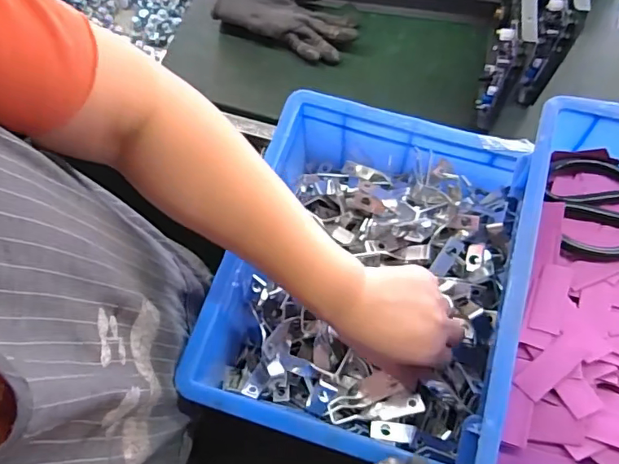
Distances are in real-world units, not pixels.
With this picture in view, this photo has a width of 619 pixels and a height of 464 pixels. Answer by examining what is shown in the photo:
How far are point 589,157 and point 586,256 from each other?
9.1 cm

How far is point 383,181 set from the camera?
521 millimetres

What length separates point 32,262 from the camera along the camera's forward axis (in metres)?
0.23

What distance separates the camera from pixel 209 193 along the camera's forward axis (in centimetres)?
33.3

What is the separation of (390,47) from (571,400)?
19.81 inches

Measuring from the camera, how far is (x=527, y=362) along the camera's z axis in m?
0.35

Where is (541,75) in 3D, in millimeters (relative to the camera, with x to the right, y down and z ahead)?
(271, -183, 600)

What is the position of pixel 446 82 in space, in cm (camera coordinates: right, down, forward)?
(18.5, -20.1, 69.0)

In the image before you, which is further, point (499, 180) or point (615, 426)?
point (499, 180)

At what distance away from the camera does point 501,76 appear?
562 millimetres

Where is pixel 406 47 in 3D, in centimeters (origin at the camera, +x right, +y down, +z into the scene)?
(12.9, -24.4, 68.0)

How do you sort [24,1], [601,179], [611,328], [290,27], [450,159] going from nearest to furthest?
[24,1] < [611,328] < [601,179] < [450,159] < [290,27]

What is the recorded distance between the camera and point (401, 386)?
44.9cm

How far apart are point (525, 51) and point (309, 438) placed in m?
0.43

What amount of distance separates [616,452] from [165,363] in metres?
0.32

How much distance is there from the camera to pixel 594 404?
0.33 meters

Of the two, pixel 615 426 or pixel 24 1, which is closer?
pixel 24 1

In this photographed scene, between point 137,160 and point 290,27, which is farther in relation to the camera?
point 290,27

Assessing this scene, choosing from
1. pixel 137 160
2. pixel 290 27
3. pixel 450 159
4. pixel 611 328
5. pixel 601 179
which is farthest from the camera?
pixel 290 27

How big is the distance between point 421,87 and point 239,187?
44.6 centimetres

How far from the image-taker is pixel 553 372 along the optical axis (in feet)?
1.12

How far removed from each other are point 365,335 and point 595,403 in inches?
6.19

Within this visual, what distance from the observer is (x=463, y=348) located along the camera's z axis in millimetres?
451
